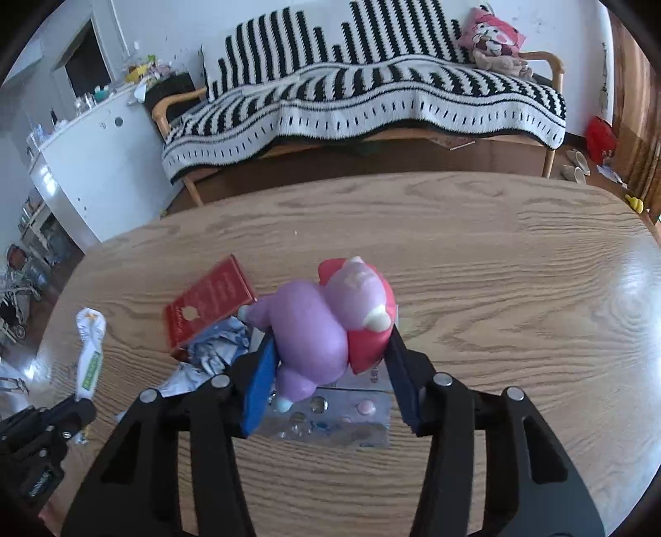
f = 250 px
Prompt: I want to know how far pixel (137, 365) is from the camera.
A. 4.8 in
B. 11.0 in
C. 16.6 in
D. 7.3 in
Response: D.

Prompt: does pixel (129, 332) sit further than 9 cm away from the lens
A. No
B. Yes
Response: B.

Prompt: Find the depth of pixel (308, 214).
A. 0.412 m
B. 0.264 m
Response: B.

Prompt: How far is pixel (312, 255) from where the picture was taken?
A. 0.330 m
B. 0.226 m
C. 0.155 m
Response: B.

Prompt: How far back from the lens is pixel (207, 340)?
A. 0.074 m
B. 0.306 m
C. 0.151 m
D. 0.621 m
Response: C.

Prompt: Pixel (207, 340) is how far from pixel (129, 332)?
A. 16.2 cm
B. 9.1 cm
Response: A.

